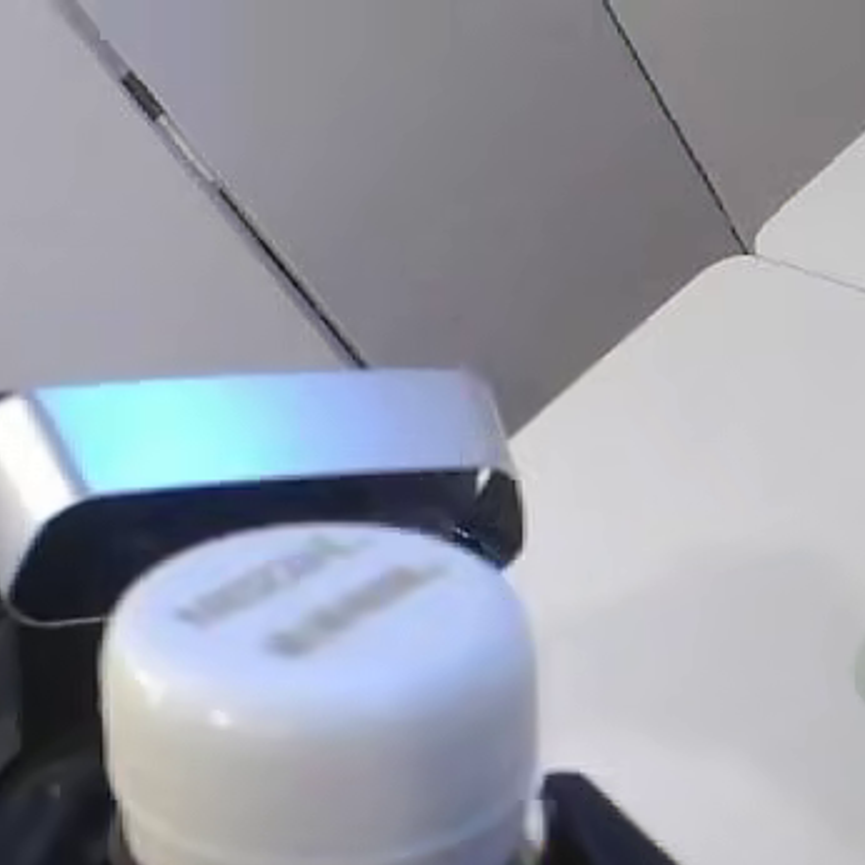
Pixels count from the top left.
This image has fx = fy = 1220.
Gripper frame: the white cap at <318, 688>'s up/down offset from the tool axis? Use cm. Roughly is fine. Count down as positive. -3
Along the viewing direction, how far away is the white cap at <318, 688>? Use cm. Roughly is fine. 9
